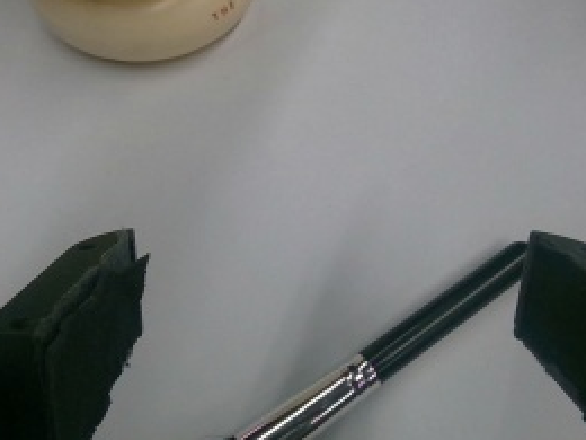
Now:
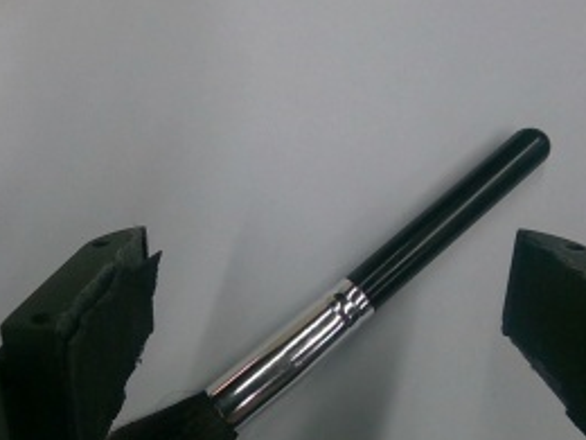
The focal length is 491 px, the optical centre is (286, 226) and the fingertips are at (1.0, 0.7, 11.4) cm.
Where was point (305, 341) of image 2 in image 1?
[319, 404]
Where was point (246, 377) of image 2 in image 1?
[269, 428]
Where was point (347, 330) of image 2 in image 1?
[356, 397]
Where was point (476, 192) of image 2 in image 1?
[476, 290]
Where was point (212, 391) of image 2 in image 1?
[240, 437]
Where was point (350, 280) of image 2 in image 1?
[362, 355]
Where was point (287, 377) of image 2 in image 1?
[303, 432]
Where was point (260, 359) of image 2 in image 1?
[281, 414]
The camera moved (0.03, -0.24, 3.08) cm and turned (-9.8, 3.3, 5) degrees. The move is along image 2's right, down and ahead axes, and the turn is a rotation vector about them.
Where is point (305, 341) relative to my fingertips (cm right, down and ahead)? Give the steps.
Match in image 1: (319, 404)
Lens distortion: small
Corrected for the turn = (319, 404) rotated by (9.8, -3.3, -5) degrees = (301, 311)
Shift in y = 311 - 341 = -30 px
Pixels from centre = 311 - 226 = 85 px
Depth = (focal length * move down - pixels from centre * move ahead) / shift = (491 * (-0.24) - 85 * 3.08) / (-30) = (-117.84 - 261.8) / (-30) = -379.64 / (-30) = 12.7 cm
Right of the camera = (x - centre x) * depth / focal length = (305 - 286) * 12.7 / 491 = 0.5 cm
Down from the camera = (y - centre y) * depth / focal length = (341 - 226) * 12.7 / 491 = 3.0 cm
From the fingertips = (right, down, depth) - fingertips = (0.5, 3.0, 12.7) - (1.0, 0.7, 11.4) = (-0.5, 2.3, 1.3) cm
Would the fingertips close on that exact spot? no
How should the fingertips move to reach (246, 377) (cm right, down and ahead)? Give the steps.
Match in image 1: (269, 428)
Lens distortion: small
Corrected for the turn = (269, 428) rotated by (9.8, -3.3, -5) degrees = (255, 338)
Shift in y = 338 - 377 = -39 px
Pixels from centre = 338 - 226 = 112 px
Depth = (focal length * move down - pixels from centre * move ahead) / shift = (491 * (-0.24) - 112 * 3.08) / (-39) = (-117.84 - 344.96) / (-39) = -462.8 / (-39) = 11.9 cm
Right of the camera = (x - centre x) * depth / focal length = (246 - 286) * 11.9 / 491 = -1.0 cm
Down from the camera = (y - centre y) * depth / focal length = (377 - 226) * 11.9 / 491 = 3.7 cm
From the fingertips = (right, down, depth) - fingertips = (-1.0, 3.7, 11.9) - (1.0, 0.7, 11.4) = (-2.0, 3.0, 0.5) cm
Would the fingertips close on that exact spot? no
